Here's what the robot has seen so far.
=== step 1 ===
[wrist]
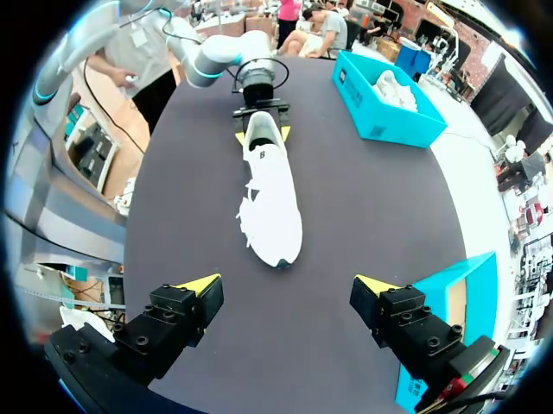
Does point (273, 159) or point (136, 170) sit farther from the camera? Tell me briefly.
Probably point (136, 170).

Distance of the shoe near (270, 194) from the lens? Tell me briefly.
The shoe near (270, 194) sits about 11.5 in away.

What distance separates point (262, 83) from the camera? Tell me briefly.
12.0 in or so.

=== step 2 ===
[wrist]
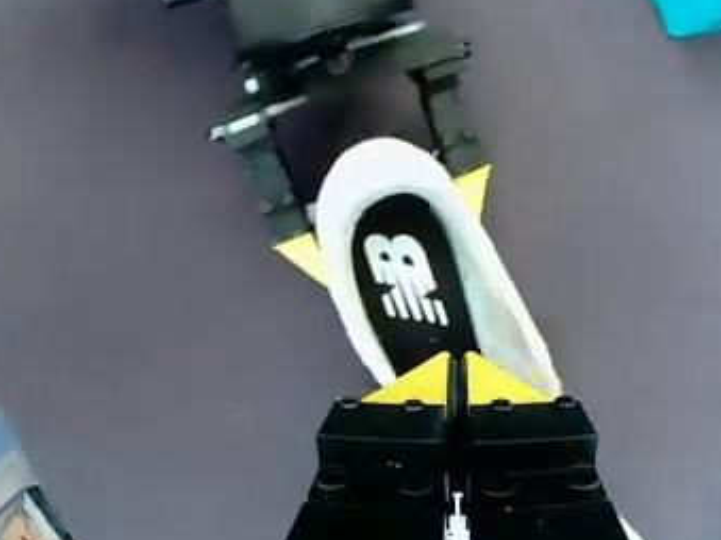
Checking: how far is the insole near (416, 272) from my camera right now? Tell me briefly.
Roughly 9.2 in from the viewpoint.

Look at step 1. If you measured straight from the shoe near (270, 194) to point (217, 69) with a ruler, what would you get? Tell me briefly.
~15.3 in

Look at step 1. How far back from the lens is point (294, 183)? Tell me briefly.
15.6 in or so.

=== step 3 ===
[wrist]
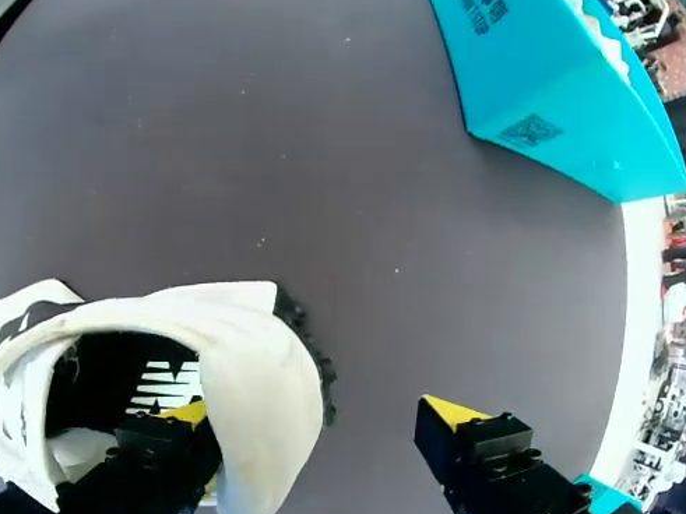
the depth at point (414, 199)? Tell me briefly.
I'd estimate 7.7 in.

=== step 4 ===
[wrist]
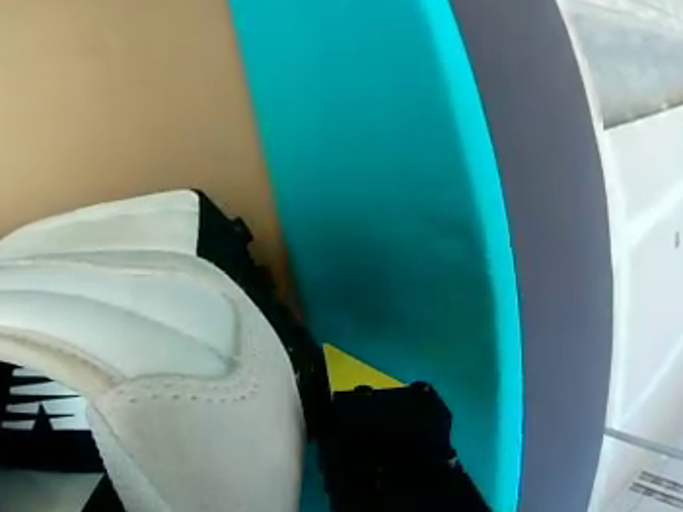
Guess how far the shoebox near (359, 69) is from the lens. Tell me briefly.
The shoebox near (359, 69) sits about 4.0 in away.

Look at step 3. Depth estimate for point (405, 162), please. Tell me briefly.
Somewhere near 7.7 in.

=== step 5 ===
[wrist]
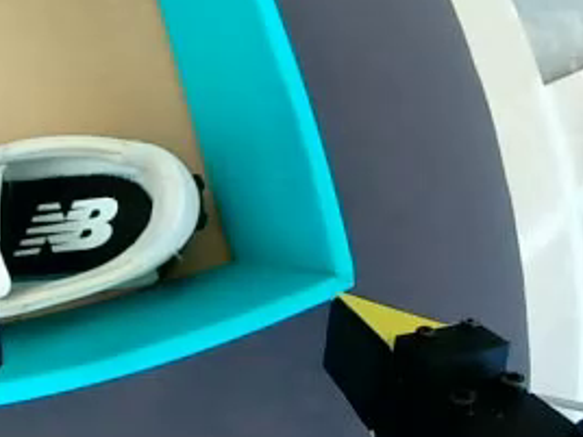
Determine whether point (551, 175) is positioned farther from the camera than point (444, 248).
yes

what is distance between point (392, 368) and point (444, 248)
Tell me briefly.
That's roughly 13.5 in.

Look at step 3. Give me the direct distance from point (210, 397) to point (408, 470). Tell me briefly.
approx 7.4 in

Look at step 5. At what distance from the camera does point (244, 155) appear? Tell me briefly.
Its depth is about 9.8 in.

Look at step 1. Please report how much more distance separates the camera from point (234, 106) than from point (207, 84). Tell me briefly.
Something like 3.4 in.

